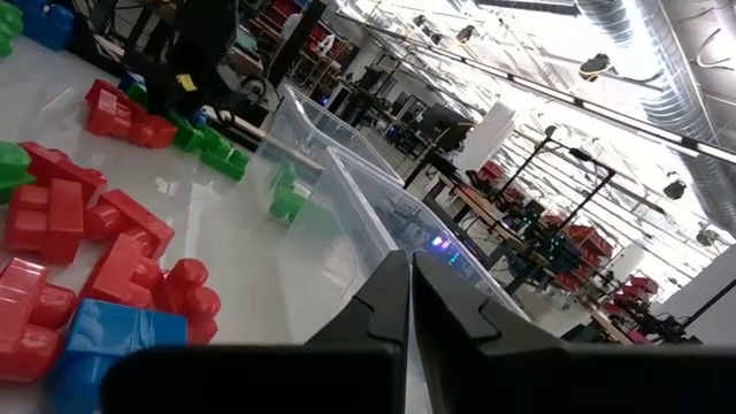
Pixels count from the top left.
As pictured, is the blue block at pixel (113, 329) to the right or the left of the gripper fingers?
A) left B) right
A) left
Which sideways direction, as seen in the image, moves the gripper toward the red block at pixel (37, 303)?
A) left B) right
A) left
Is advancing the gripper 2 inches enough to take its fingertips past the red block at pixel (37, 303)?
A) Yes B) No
B) No
